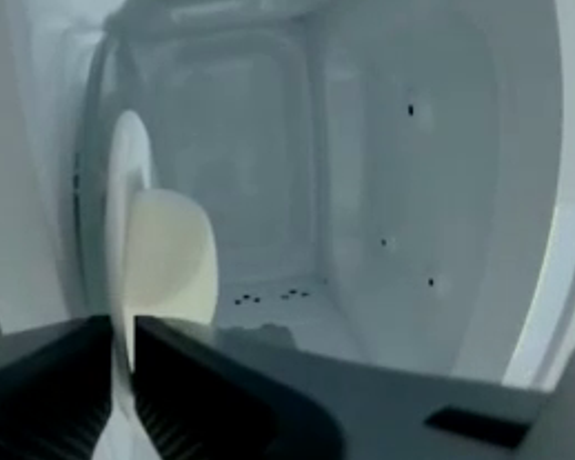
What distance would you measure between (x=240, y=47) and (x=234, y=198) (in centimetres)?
15.5

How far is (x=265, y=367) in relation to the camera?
8.0 centimetres

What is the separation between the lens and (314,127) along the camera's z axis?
1.177ft

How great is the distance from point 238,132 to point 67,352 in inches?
11.34

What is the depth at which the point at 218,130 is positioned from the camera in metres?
0.323

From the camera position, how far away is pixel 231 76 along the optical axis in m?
0.309

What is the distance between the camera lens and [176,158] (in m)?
0.315

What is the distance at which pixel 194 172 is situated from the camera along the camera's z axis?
1.075 ft

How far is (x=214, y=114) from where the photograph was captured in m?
0.315

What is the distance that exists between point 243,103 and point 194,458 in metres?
0.303

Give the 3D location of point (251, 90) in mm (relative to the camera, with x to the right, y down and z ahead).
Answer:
(-28, -138, 322)

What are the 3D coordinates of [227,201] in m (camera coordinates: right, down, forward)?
(-0.061, -0.029, 0.353)

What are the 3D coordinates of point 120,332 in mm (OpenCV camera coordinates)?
(-52, 36, 103)

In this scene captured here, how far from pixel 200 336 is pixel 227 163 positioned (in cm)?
26.6

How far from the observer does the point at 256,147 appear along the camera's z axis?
34.5cm

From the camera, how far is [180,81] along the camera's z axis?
29.0cm
